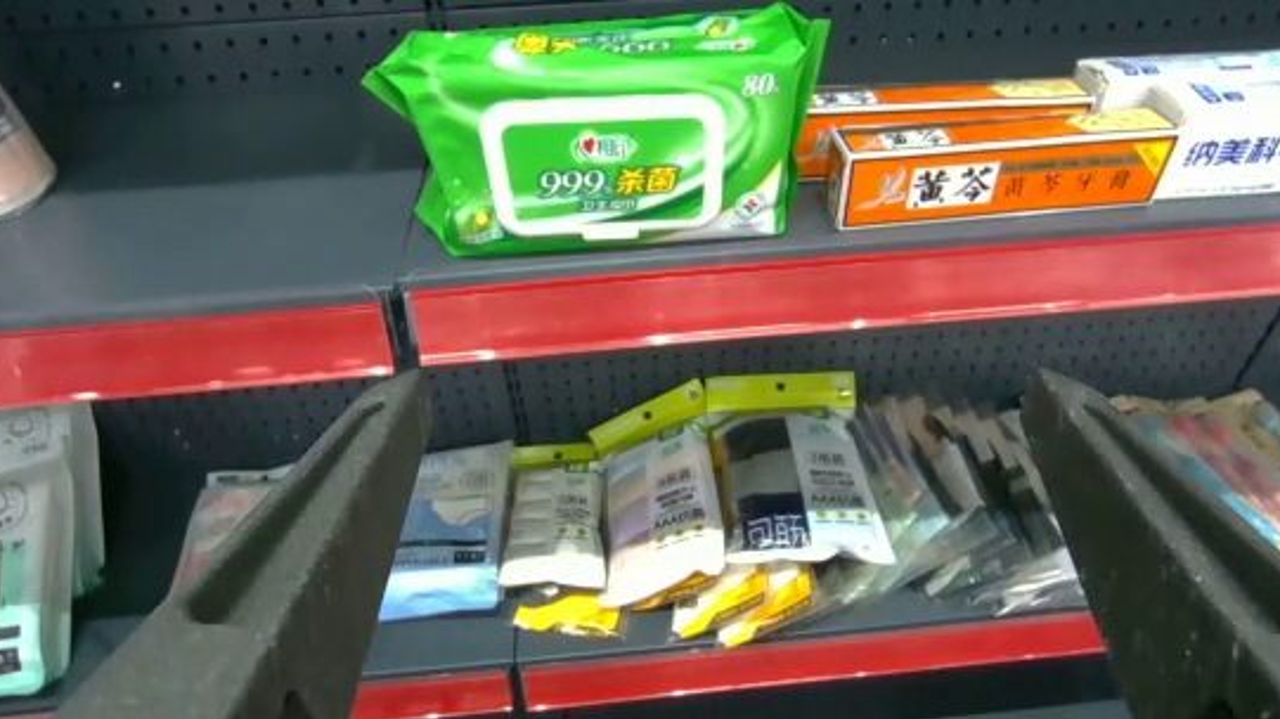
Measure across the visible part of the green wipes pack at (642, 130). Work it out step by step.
Real size ≈ 18.1 cm
Edges: (427, 147), (802, 118)
Size in pixels = √((802 − 427)² + (147 − 118)²) = 376 px
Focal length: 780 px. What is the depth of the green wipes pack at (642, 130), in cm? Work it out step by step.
Depth = focal length × real size ÷ size in pixels = 780 × 18.1 ÷ 376 = 37.5 cm
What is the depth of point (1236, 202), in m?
0.437
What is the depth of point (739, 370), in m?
0.826
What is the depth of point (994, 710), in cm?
103.8
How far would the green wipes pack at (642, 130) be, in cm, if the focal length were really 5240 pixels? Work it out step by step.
Depth = focal length × real size ÷ size in pixels = 5240 × 18.1 ÷ 376 = 252.2 cm
